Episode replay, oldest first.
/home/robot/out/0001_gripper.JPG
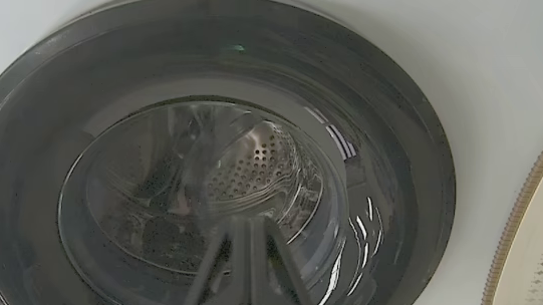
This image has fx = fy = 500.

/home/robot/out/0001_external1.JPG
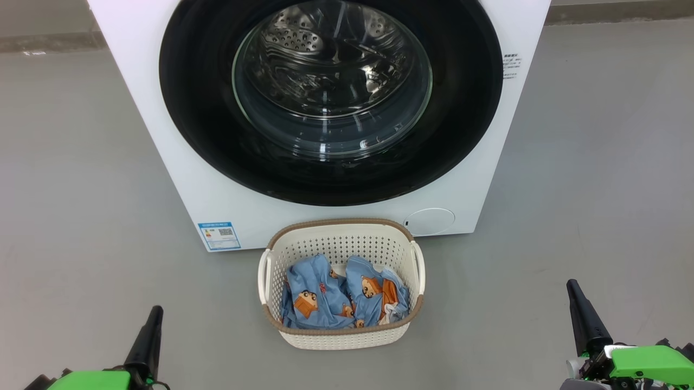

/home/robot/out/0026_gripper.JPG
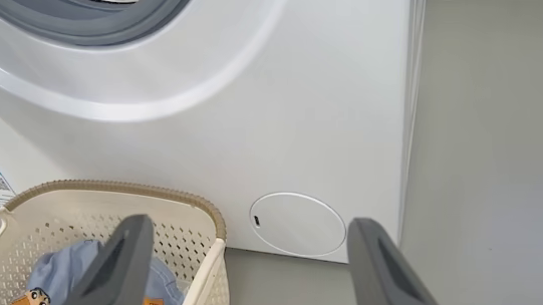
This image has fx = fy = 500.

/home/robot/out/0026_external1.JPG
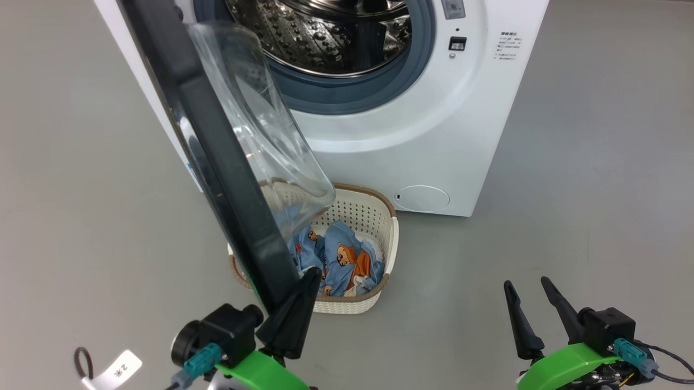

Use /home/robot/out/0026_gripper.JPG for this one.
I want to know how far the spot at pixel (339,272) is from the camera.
57.9 centimeters
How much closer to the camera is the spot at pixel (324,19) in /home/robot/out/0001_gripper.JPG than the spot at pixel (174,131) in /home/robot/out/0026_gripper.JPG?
13.2 centimeters
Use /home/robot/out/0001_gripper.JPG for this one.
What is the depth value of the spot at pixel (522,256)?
55.5 centimeters
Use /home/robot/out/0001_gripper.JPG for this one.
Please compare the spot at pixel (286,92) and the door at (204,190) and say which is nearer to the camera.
the spot at pixel (286,92)
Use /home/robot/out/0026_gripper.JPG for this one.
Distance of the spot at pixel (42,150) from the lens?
57.8 centimeters
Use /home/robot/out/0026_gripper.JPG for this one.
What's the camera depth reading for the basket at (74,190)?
57.3 centimeters
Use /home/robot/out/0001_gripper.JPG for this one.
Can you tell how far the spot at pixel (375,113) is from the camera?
41.9 centimeters
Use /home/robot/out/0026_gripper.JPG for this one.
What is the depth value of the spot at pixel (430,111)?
77.6 centimeters
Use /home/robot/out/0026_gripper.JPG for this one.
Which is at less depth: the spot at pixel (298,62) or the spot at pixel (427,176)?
the spot at pixel (298,62)
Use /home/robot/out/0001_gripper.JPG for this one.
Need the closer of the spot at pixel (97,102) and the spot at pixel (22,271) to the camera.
the spot at pixel (97,102)
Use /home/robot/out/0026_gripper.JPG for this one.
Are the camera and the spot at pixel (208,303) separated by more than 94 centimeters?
no
